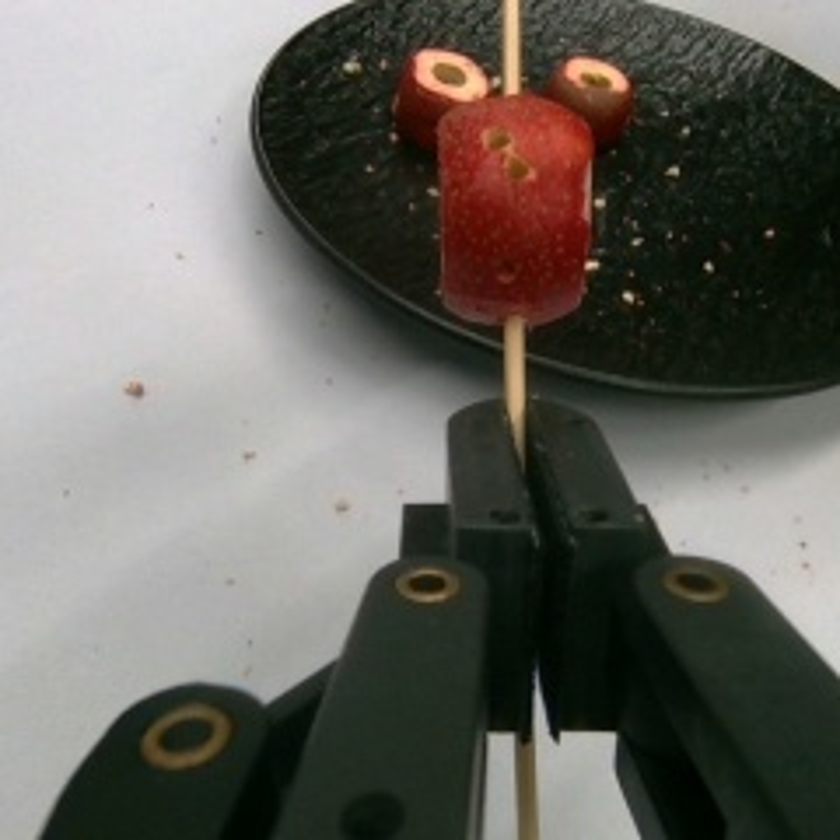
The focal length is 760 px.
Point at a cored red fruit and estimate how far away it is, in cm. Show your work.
Pixel: (589, 85)
Endpoints: (567, 63), (625, 125)
Span in the image = sqrt((625 - 567)^2 + (125 - 63)^2) = 85 px
True span ≈ 2.7 cm
Depth = focal length * true span / span in the image = 760 * 2.7 / 85 = 24.1 cm
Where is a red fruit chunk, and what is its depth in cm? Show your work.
Pixel: (512, 138)
Endpoints: (516, 96), (516, 313)
Span in the image = 313 - 96 = 217 px
True span ≈ 2.5 cm
Depth = focal length * true span / span in the image = 760 * 2.5 / 217 = 8.8 cm
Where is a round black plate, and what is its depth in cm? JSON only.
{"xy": [771, 281], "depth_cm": 21.2}
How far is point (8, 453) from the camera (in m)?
0.16
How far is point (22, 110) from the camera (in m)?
0.24
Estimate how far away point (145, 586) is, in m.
0.15
